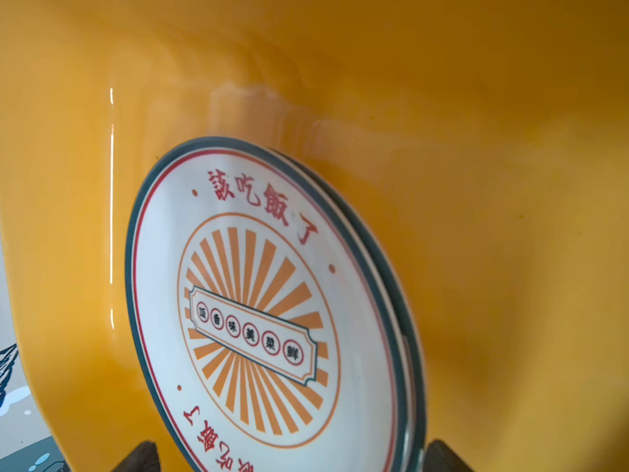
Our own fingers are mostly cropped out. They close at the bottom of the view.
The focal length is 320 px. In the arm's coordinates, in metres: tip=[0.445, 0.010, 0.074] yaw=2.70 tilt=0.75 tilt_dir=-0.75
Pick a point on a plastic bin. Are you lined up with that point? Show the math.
Plastic bin: pixel (526, 194)
Spot straight below the gripper: (343, 404)
Offset right in the image ≈ 0.042 m
Offset up in the image ≈ 0.071 m
Image right, in the arm's axes = (cos(yaw), sin(yaw)) = (cos(2.70), sin(2.70)) = (-0.904, 0.427)
Image up, in the arm's axes = (-sin(yaw), cos(yaw)) = (-0.427, -0.904)
Move = offset right × image right + offset up × image up = 0.042 × (-0.904, 0.427) + 0.071 × (-0.427, -0.904) = (-0.068, -0.046) m
Goal = tip + move = (0.445, 0.010) + (-0.068, -0.046) = (0.377, -0.036) m
Distance to move = √((-0.068)² + (-0.046)²) = 0.082 m
Lined up (within 0.02 m)? 0.082 ≥ 0.02, so no
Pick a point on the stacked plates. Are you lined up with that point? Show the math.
Stacked plates: pixel (258, 330)
Spot straight below the gripper: (343, 404)
Offset right in the image ≈ -0.051 m
Offset up in the image ≈ 0.011 m
Image right, in the arm's axes = (cos(yaw), sin(yaw)) = (cos(2.70), sin(2.70)) = (-0.904, 0.427)
Image up, in the arm's axes = (-sin(yaw), cos(yaw)) = (-0.427, -0.904)
Move = offset right × image right + offset up × image up = -0.051 × (-0.904, 0.427) + 0.011 × (-0.427, -0.904) = (0.041, -0.032) m
Goal = tip + move = (0.445, 0.010) + (0.041, -0.032) = (0.486, -0.022) m
Distance to move = √(0.041² + (-0.032)²) = 0.052 m
Lined up (within 0.02 m)? 0.052 ≥ 0.02, so no
